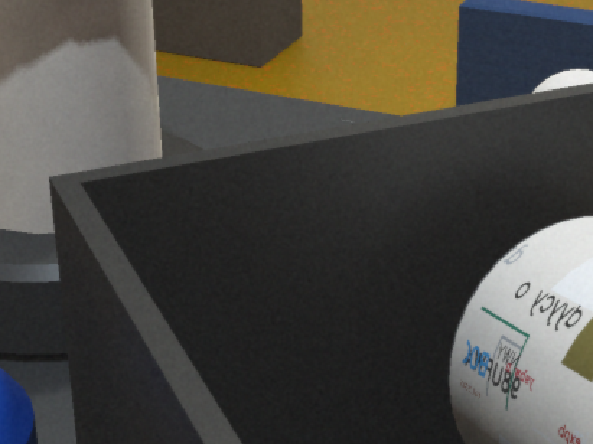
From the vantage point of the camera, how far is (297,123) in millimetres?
654

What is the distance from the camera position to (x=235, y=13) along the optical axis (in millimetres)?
2381

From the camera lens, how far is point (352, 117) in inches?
25.96

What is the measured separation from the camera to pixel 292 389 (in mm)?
376

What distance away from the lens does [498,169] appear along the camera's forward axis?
1.215ft

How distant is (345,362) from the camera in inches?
14.91

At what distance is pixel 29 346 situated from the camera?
1.580 feet

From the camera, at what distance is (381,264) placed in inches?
14.55
